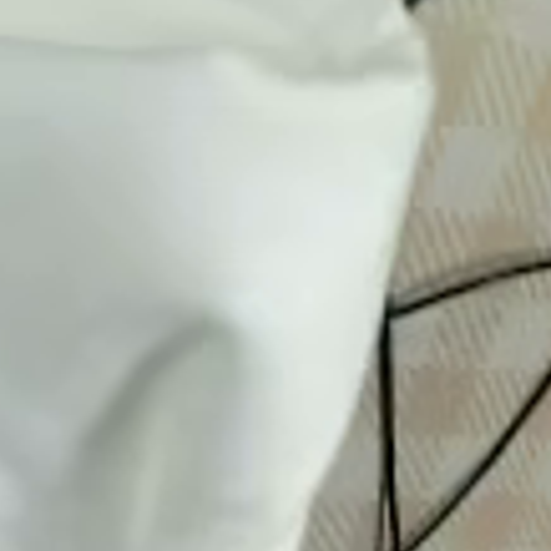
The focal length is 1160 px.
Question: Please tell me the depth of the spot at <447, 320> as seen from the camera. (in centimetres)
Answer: approx. 46.3 centimeters

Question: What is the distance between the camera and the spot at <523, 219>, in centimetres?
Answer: approx. 46.2 centimeters

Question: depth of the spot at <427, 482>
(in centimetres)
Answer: approx. 49.1 centimeters

